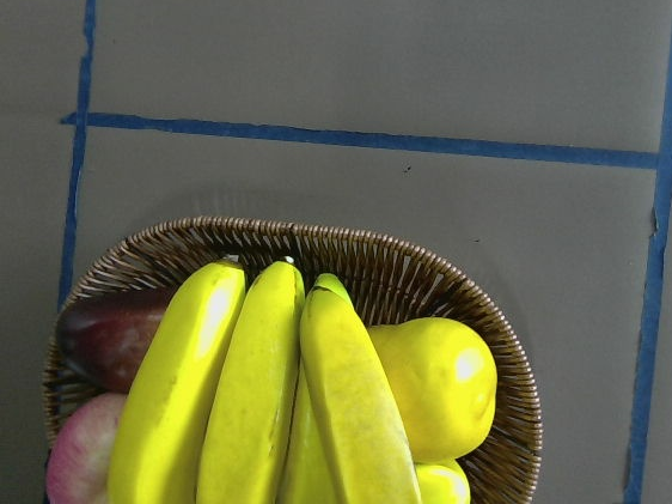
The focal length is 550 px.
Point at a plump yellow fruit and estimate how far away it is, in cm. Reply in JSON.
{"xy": [437, 360], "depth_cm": 28.9}
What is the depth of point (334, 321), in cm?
28.9
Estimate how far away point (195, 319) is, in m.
0.294
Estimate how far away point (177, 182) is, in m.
0.391
